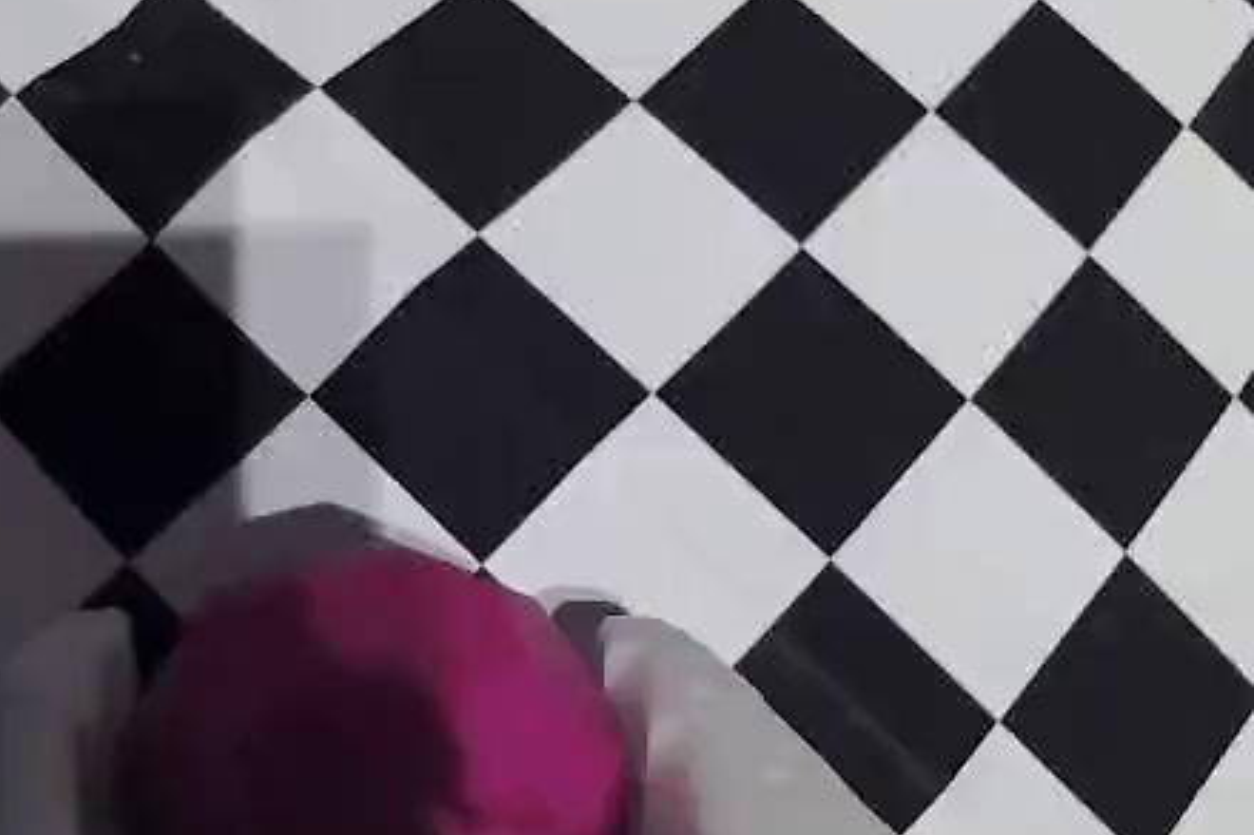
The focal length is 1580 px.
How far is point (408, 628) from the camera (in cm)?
10.3
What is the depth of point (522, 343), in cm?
13.1
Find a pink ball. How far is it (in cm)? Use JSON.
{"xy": [377, 790], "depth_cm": 9.6}
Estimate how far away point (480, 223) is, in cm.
13.5
